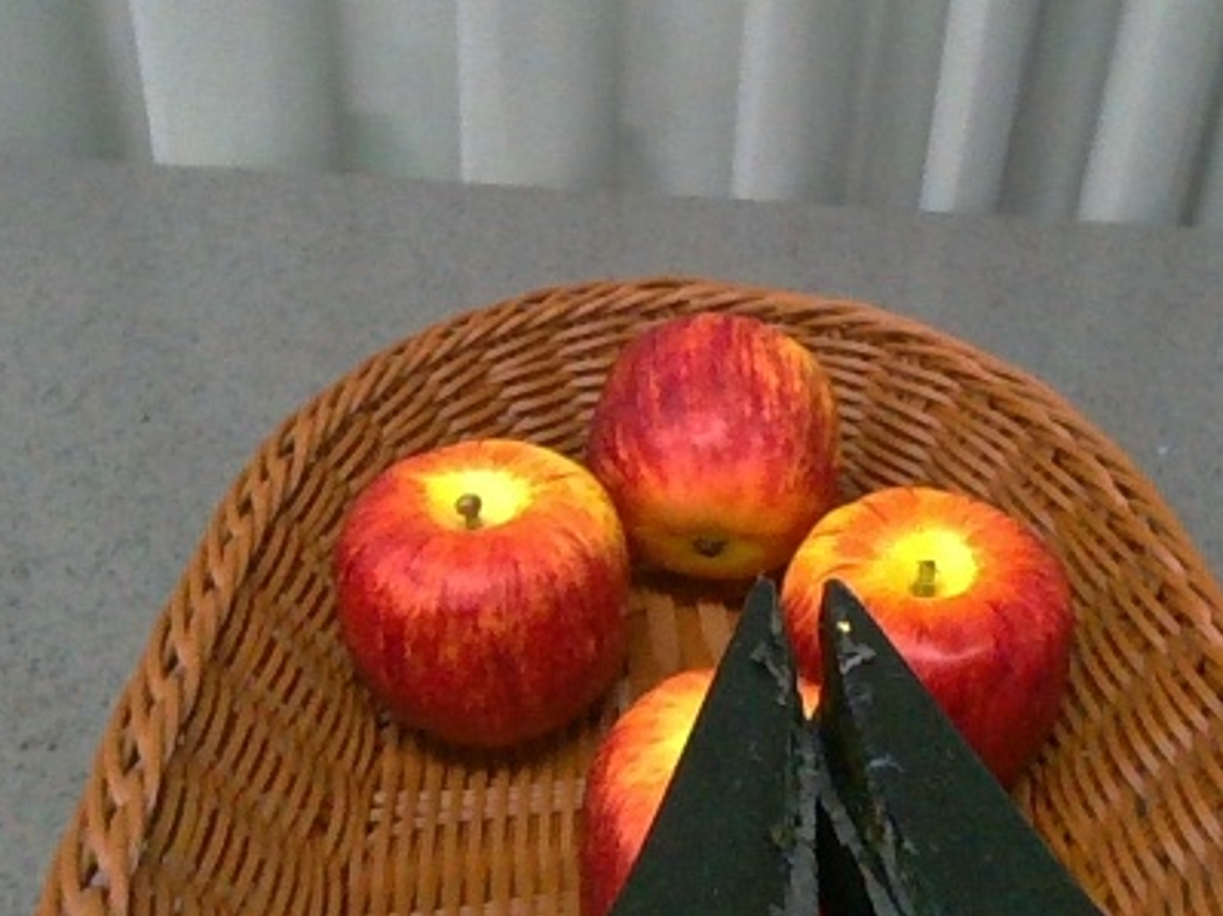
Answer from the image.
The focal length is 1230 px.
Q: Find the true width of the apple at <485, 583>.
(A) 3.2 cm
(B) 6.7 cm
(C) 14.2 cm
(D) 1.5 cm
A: (B) 6.7 cm
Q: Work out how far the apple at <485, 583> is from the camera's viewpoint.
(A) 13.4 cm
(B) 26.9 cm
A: (B) 26.9 cm
